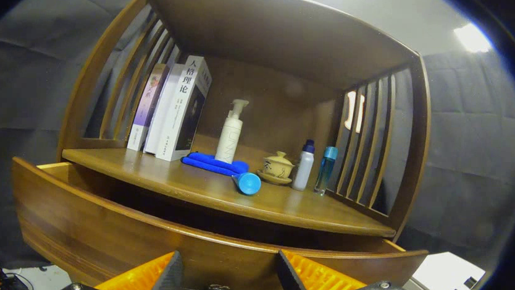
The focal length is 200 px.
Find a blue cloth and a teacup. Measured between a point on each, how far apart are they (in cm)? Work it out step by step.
Blue cloth: at (213, 163), depth: about 42.4 cm
Teacup: at (276, 168), depth: about 45.6 cm
Difference across the image: about 14.2 cm
Depth difference = 45.6 - 42.4 = 3.2 cm
Distance = sqrt(difference across the image^2 + depth difference^2) = sqrt(14.2^2 + 3.2^2) = 14.6 cm
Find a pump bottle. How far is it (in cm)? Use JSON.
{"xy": [231, 132], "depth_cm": 46.0}
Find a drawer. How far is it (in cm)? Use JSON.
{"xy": [118, 236], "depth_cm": 14.3}
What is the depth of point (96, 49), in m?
0.199
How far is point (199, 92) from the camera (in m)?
0.443
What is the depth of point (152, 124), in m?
0.398
